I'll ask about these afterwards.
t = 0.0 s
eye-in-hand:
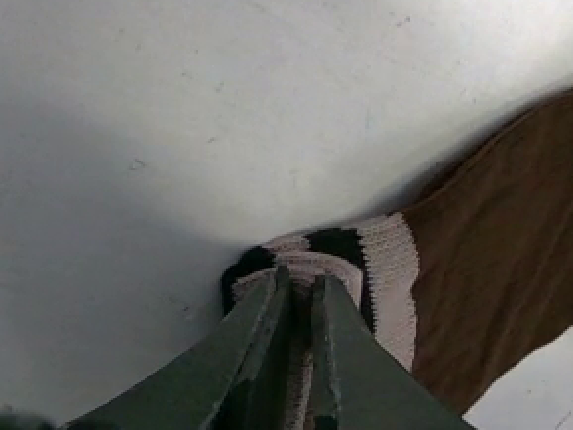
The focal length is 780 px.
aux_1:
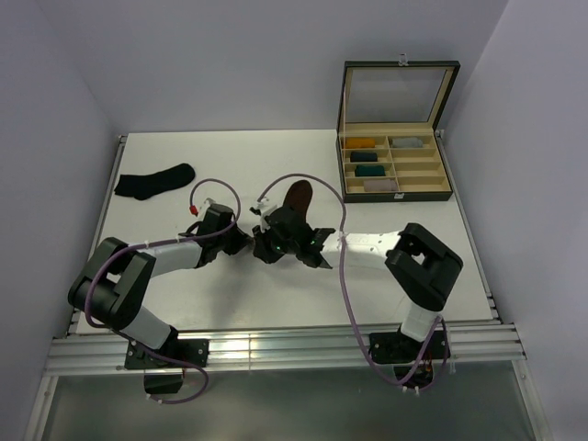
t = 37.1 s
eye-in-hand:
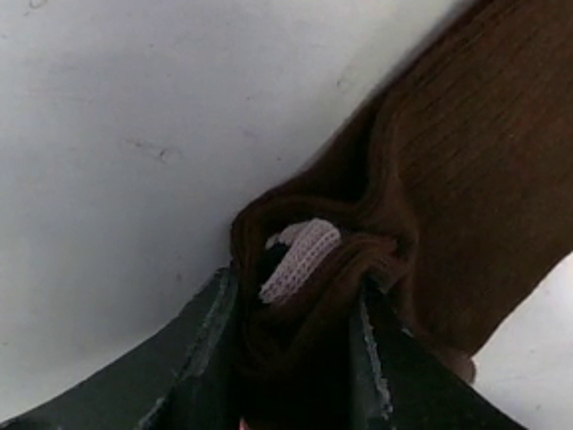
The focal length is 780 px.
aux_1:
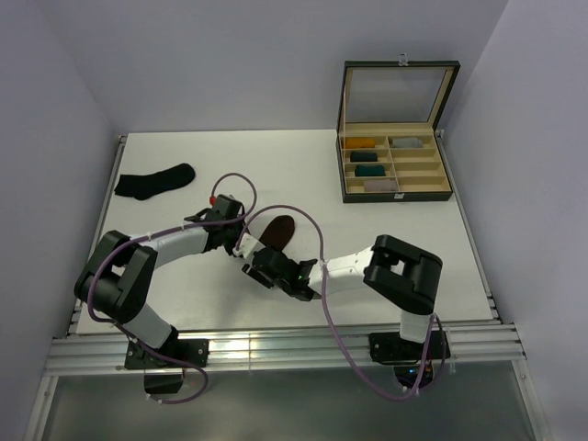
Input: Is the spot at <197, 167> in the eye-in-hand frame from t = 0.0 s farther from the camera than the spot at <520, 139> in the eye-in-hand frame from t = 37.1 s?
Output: No.
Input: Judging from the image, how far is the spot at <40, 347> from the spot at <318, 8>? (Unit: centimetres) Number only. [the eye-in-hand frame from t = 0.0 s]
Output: 7.8
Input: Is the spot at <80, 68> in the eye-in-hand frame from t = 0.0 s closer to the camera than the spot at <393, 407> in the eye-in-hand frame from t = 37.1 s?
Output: No.
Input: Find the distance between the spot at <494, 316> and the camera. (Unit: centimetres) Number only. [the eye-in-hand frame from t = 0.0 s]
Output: 20.3
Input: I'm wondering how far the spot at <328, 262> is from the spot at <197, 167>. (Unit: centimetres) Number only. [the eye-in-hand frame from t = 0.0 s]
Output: 3.5
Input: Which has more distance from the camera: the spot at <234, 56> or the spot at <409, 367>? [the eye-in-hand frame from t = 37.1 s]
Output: spot at <234, 56>
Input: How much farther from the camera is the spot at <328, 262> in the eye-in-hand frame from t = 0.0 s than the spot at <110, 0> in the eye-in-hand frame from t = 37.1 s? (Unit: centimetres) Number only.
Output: 3.9
